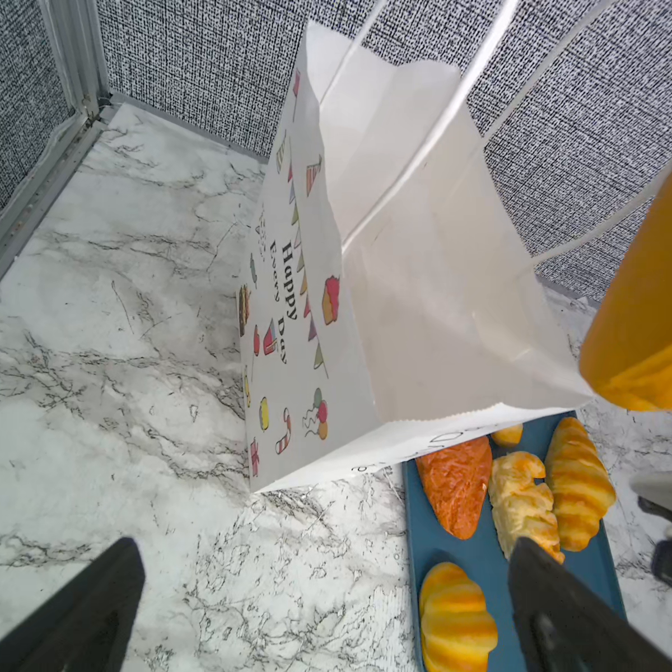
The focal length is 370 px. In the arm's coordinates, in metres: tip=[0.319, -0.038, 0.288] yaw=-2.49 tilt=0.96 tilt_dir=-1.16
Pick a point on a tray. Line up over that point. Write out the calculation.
Tray: at (424, 547)
Spot straight below the gripper: (215, 545)
Error right in the picture ~ 0.211 m
Error up in the picture ~ -0.004 m
Picture right, in the arm's axes = (cos(yaw), sin(yaw)) = (cos(-2.49), sin(-2.49)) = (-0.795, -0.606)
Picture up, in the arm's axes = (-sin(yaw), cos(yaw)) = (0.606, -0.795)
Move = error right * picture right + error up * picture up = 0.211 * (-0.795, -0.606) + (-0.004) * (0.606, -0.795) = (-0.170, -0.125) m
Goal = tip + move = (0.319, -0.038) + (-0.170, -0.125) = (0.149, -0.163) m
Length of the move = sqrt((-0.170)**2 + (-0.125)**2) = 0.211 m
Lined up to begin with (within 0.02 m)? 0.211 >= 0.02, so no
